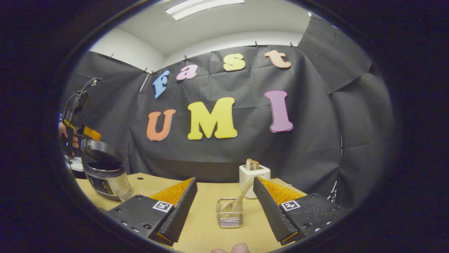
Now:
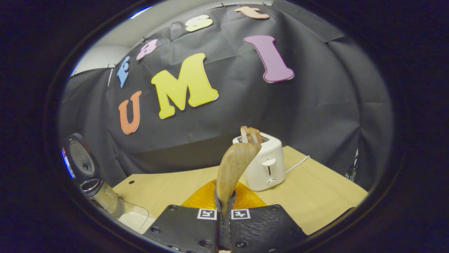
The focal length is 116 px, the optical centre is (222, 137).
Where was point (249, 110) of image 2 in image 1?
[255, 148]
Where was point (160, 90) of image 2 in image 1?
[194, 117]
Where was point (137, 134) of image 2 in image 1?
[161, 143]
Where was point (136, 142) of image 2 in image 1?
[158, 149]
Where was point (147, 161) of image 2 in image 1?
[161, 167]
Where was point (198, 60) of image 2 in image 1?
[229, 104]
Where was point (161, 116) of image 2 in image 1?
[189, 137]
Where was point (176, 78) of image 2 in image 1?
[210, 112]
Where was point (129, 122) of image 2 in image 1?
[157, 131]
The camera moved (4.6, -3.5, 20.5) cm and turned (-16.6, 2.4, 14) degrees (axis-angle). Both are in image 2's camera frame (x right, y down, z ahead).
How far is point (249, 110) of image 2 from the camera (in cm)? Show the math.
Same point in image 1: (255, 148)
Lens distortion: too large to triangulate
Depth ≈ 47.4 cm
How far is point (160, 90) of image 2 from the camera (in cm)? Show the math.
Same point in image 1: (194, 117)
Lens distortion: too large to triangulate
Depth ≈ 52.5 cm
